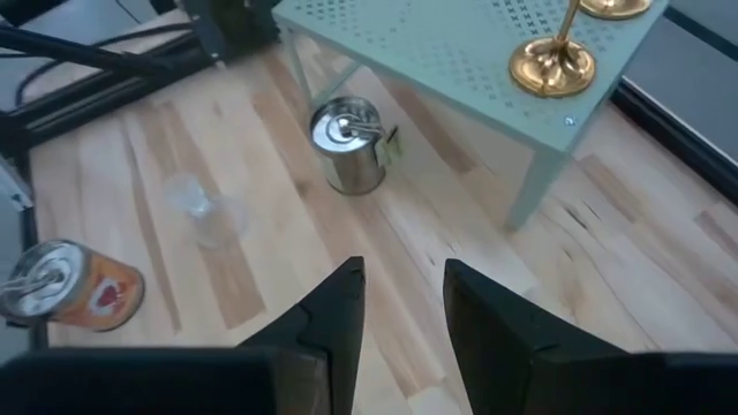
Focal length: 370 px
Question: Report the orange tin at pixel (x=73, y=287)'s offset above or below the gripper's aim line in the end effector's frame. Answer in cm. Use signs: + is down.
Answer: 13.4

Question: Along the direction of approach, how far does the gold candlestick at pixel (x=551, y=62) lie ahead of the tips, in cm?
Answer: 22.4

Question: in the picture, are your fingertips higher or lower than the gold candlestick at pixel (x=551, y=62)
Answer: lower

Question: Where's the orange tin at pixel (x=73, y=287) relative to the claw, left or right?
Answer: left

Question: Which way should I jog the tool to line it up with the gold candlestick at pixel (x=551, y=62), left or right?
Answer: right

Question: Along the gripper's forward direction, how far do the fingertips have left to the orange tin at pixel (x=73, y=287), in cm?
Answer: 20.3

